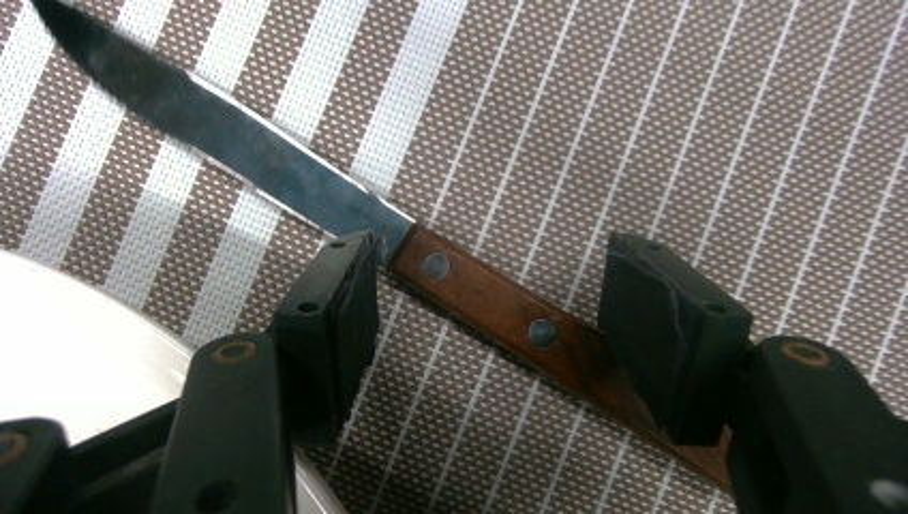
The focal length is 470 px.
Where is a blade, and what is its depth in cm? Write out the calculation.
Pixel: (153, 86)
Endpoints: (202, 148), (232, 99)
Size in pixels = sqrt((232 - 202)^2 + (148 - 99)^2) = 57 px
Actual size: about 1.4 cm
Depth = focal length * actual size / size in pixels = 470 * 1.4 / 57 = 11.5 cm
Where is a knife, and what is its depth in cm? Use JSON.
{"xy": [180, 106], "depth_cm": 11.3}
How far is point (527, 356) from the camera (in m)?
0.104
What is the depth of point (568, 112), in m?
0.115
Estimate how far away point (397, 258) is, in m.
0.106
